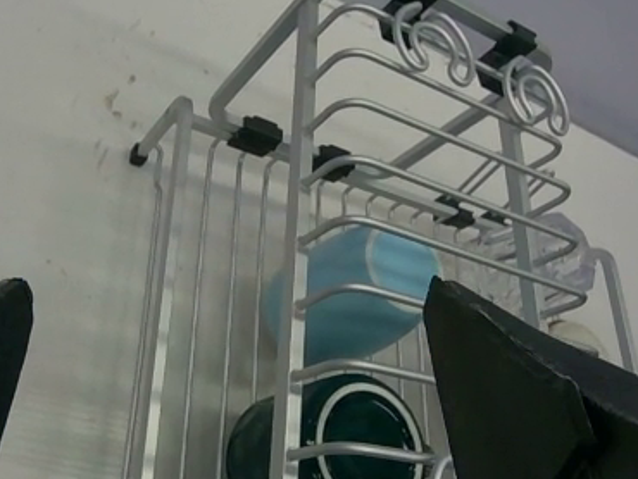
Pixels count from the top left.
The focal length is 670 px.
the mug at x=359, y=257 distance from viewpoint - 38.9 centimeters
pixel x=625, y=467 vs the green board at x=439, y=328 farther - No green board visible
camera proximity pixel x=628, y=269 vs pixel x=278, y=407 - Pixel x=278, y=407
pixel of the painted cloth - No painted cloth in this image
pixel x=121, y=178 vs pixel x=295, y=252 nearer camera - Pixel x=295, y=252
